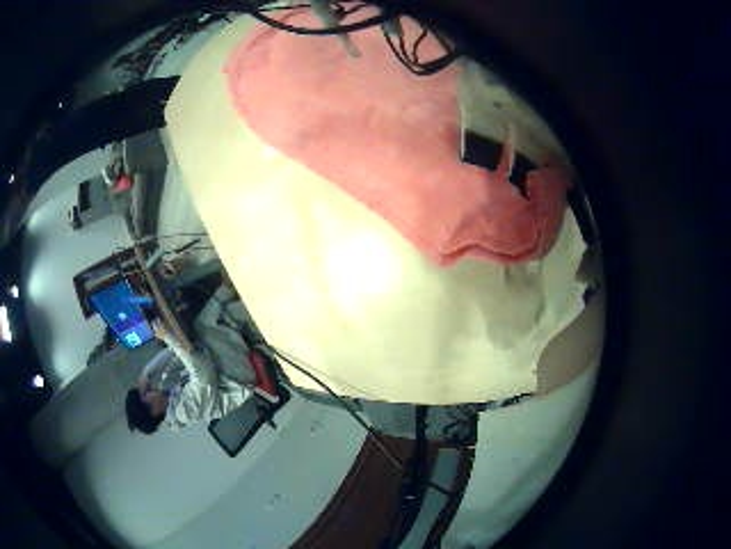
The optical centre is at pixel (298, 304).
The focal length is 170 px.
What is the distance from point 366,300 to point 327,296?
0.045 m

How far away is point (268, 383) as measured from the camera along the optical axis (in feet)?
3.512

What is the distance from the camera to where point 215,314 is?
3.024 ft

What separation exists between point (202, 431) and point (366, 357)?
222.6 centimetres

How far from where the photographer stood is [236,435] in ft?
3.545

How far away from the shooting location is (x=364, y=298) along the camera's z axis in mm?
168

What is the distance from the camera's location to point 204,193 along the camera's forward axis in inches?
9.28

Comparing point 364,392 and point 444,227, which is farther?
point 364,392

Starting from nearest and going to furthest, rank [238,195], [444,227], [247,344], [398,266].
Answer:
[444,227] → [398,266] → [238,195] → [247,344]

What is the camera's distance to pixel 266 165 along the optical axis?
0.154 metres

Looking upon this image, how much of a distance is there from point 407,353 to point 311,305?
0.416 feet

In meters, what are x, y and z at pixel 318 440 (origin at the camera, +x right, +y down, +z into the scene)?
(0.183, 1.245, 1.300)

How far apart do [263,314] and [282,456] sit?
5.519ft

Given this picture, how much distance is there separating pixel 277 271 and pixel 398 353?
0.590 feet

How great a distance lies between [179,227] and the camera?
204.1cm

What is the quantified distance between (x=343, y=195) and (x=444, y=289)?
0.118 m

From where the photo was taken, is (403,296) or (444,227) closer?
(444,227)

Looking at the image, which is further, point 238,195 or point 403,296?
point 238,195

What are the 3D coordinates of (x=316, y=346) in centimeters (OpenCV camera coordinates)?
(2.7, 6.3, 25.1)

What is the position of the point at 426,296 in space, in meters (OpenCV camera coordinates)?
(0.112, -0.007, 0.129)

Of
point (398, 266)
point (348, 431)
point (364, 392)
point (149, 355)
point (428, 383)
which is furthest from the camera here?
point (149, 355)

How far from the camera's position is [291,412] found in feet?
5.794

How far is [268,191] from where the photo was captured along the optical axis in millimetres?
170
